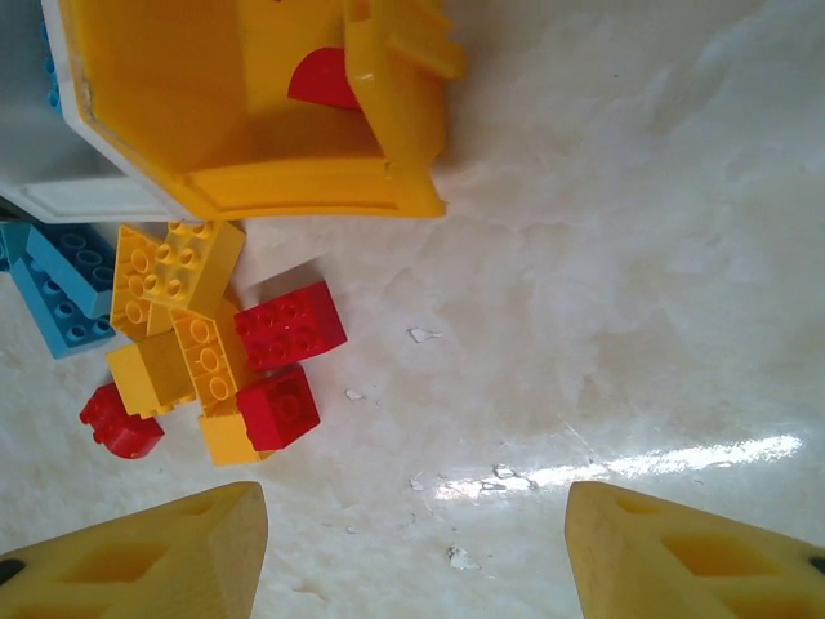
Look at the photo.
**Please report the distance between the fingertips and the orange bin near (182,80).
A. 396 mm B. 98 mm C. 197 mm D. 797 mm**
C

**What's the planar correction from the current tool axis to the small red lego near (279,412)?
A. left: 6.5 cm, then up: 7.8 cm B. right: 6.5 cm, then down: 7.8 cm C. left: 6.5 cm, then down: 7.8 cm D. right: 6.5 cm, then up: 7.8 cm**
C

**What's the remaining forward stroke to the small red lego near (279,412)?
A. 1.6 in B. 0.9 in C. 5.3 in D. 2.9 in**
C

